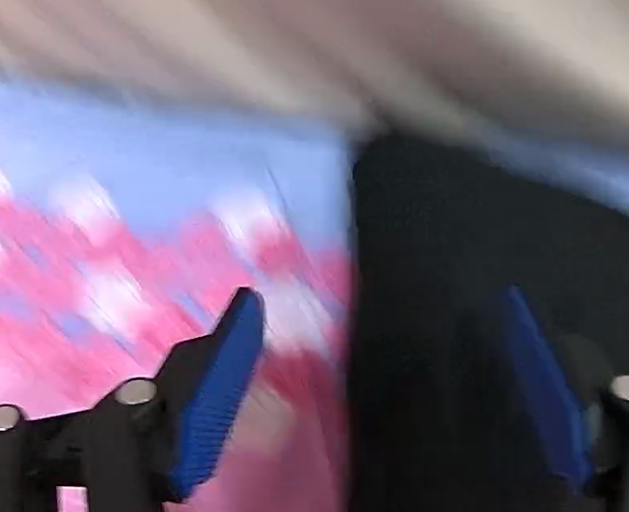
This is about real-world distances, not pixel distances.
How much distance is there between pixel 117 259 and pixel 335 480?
0.165 m

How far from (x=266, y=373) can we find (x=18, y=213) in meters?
0.194

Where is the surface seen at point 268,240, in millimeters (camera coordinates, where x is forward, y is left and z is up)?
(284, 26, 8)

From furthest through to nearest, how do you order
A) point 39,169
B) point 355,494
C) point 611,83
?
point 39,169 > point 611,83 > point 355,494

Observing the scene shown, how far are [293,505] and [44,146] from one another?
11.60 inches

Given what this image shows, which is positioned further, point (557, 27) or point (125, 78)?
point (125, 78)

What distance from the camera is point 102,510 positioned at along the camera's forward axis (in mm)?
56

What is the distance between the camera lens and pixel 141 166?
0.319 meters

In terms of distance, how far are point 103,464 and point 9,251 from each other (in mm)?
251

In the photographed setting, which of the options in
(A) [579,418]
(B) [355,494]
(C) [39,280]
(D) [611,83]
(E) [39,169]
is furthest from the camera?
(E) [39,169]

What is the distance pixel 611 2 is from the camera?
6.65 inches

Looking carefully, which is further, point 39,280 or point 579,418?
point 39,280

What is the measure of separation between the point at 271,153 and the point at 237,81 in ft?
0.178

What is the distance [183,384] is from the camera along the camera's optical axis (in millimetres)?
86

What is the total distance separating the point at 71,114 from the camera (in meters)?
0.351

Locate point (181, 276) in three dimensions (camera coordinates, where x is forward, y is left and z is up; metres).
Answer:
(0.262, 0.072, -0.013)

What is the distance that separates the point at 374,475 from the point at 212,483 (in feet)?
0.219

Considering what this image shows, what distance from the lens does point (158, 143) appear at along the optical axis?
0.334m

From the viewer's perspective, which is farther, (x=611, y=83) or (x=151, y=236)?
(x=151, y=236)

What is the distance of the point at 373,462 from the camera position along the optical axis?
0.194 metres

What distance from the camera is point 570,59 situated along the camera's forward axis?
209 millimetres

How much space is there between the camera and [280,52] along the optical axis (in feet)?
0.919

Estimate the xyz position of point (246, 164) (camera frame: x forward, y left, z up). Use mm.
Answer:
(325, 46, 59)
